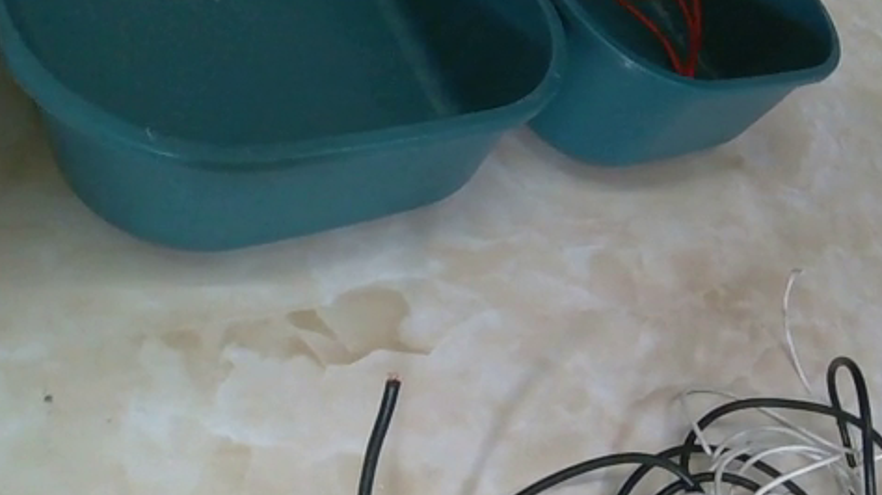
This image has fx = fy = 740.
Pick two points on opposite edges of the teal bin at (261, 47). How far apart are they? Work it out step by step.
Physical size ≈ 15.2 cm
Edges: (4, 53), (562, 53)
Size in the image = 562 - 4 = 558 px
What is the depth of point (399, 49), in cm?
29.9
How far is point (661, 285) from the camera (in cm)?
30.4
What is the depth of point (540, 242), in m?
0.288
